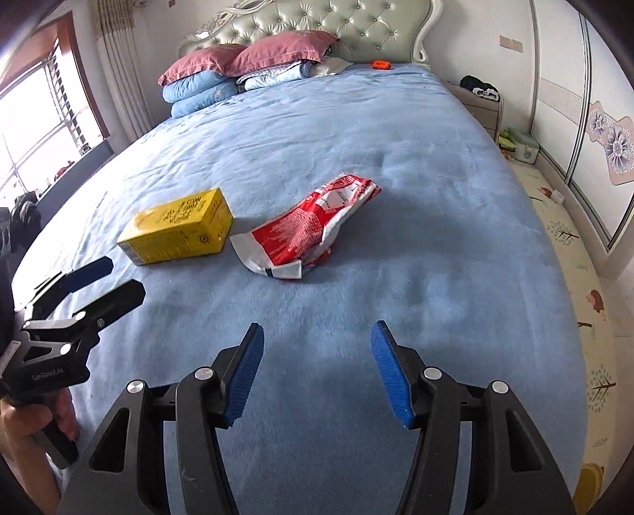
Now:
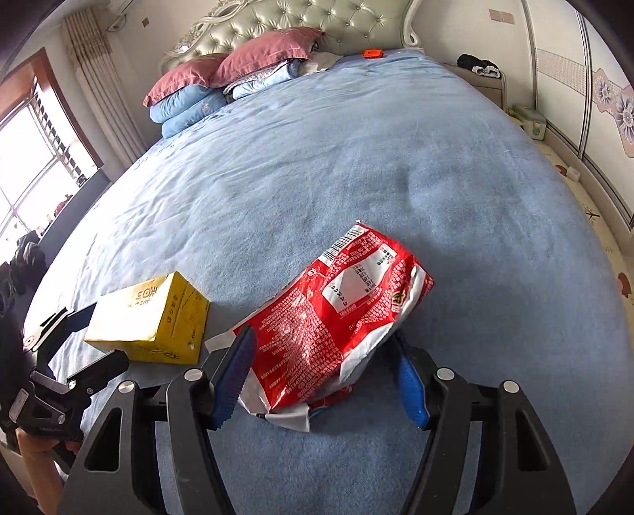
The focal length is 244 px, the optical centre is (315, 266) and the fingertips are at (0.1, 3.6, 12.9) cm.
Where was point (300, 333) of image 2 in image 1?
[298, 227]
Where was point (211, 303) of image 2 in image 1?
[234, 218]
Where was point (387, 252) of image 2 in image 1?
[357, 184]
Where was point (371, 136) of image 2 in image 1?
[362, 130]
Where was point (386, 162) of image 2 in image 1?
[369, 147]
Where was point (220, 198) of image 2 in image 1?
[240, 161]
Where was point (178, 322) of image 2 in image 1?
[215, 218]
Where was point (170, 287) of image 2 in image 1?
[213, 194]
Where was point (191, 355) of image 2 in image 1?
[218, 243]
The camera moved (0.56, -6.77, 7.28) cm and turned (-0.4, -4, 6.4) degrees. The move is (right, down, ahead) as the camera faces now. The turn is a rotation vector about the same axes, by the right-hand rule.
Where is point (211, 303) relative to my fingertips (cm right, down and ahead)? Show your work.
Same point in image 1: (234, 218)
Lens distortion: too large to triangulate
Depth by eye: about 16.7 cm
Right of the camera: about -7.7 cm
Down from the camera: about 2.7 cm
From the fingertips = (right, down, depth) - fingertips = (-7.7, 2.7, 16.7) - (0.1, 3.6, 12.9) = (-7.8, -0.9, 3.8) cm
Between the fingers? no
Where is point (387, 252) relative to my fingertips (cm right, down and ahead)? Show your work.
Same point in image 1: (357, 184)
Lens distortion: too large to triangulate
Depth by eye: about 11.7 cm
Right of the camera: about 3.6 cm
Down from the camera: about -0.7 cm
From the fingertips = (right, down, depth) - fingertips = (3.6, -0.7, 11.7) - (0.1, 3.6, 12.9) = (3.5, -4.3, -1.2) cm
Between the fingers? no
